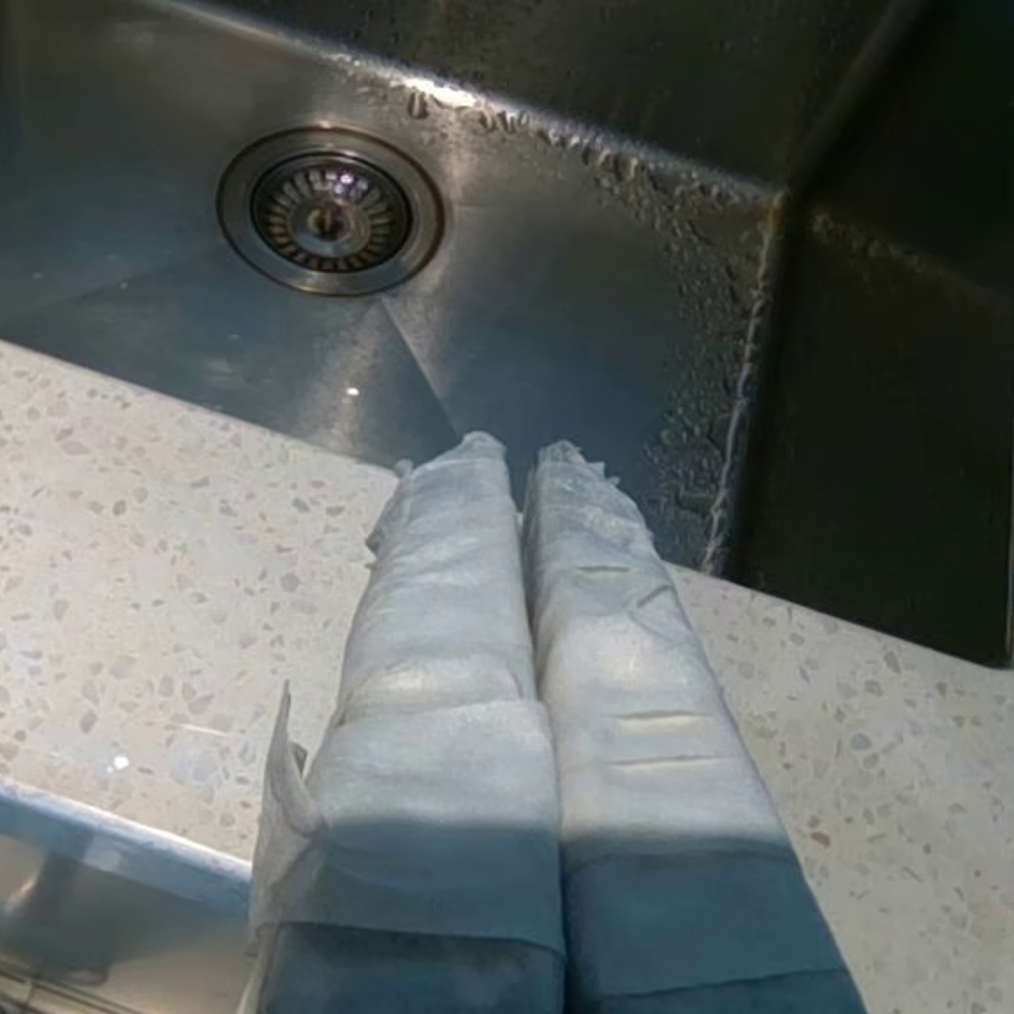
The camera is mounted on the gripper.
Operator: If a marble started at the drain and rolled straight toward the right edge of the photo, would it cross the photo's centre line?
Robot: yes
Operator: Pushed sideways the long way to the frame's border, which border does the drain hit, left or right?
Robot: right
